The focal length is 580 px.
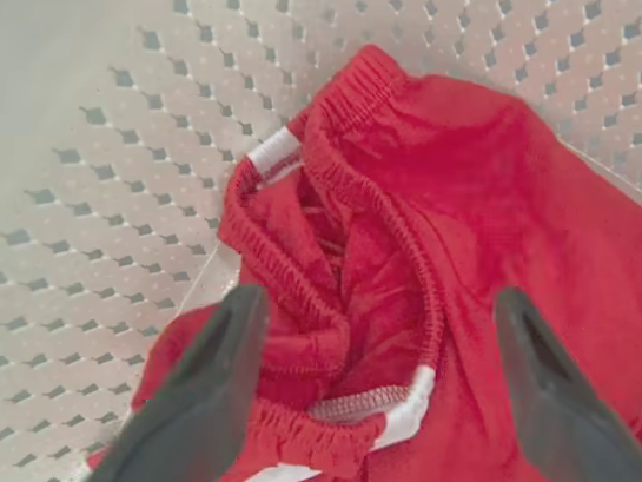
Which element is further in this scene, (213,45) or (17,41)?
(213,45)

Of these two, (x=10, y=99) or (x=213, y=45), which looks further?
(x=213, y=45)

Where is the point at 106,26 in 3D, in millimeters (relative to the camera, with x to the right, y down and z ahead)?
(-50, -50, 141)

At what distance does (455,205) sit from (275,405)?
8.8 cm

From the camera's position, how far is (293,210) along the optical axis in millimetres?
208

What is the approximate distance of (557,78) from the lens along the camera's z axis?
0.188 meters

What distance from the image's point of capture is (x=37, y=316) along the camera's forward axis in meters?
0.170

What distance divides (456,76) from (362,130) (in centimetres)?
4.3

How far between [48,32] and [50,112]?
0.063 ft

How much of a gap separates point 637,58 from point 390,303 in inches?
4.16

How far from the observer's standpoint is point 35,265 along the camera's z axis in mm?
161

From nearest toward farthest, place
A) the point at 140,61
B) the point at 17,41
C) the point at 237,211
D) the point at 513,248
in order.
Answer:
the point at 17,41
the point at 140,61
the point at 513,248
the point at 237,211

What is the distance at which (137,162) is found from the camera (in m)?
0.175

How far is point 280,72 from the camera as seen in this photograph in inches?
7.84

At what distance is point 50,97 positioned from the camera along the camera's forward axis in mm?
139

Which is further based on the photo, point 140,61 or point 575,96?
point 575,96

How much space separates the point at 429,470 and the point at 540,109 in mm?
134

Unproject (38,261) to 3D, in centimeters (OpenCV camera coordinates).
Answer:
(-7.6, 0.6, 16.1)

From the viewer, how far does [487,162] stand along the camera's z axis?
0.649 feet

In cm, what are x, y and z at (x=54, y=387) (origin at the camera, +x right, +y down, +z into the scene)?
(-8.6, 4.8, 19.0)

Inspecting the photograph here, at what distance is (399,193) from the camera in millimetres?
192

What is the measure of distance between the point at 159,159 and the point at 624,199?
15.1cm

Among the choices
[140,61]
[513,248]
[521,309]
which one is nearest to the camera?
[521,309]
